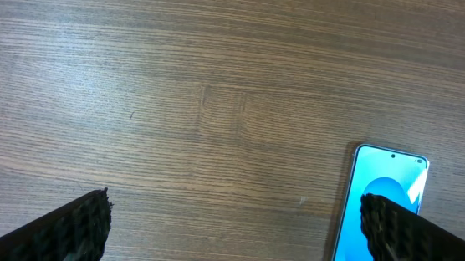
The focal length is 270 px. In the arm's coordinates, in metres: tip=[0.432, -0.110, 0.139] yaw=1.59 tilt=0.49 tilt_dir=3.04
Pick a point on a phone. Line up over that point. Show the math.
Phone: at (388, 172)
Going straight down, the gripper lands at: (228, 154)
Error right in the picture ≈ 0.147 m
Error up in the picture ≈ -0.016 m
Picture right, in the arm's axes = (cos(yaw), sin(yaw)) = (cos(1.59), sin(1.59)) = (-0.019, 1.000)
Picture up, in the arm's axes = (-sin(yaw), cos(yaw)) = (-1.000, -0.019)
Move = error right × picture right + error up × picture up = 0.147 × (-0.019, 1.000) + (-0.016) × (-1.000, -0.019) = (0.013, 0.147) m
Target = tip + move = (0.432, -0.110) + (0.013, 0.147) = (0.445, 0.037) m
Length of the move = √(0.013² + 0.147²) = 0.148 m
Lined up to begin with (within 0.02 m)? 0.148 ≥ 0.02, so no
